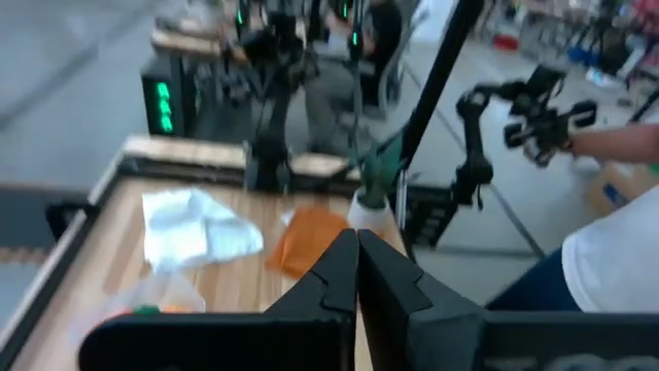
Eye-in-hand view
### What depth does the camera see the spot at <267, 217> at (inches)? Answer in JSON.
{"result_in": 33.3}

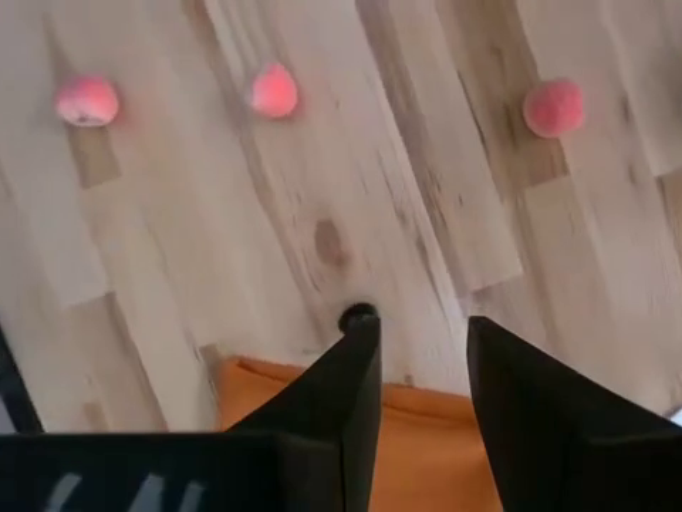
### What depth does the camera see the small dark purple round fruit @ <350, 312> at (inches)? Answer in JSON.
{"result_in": 11.9}

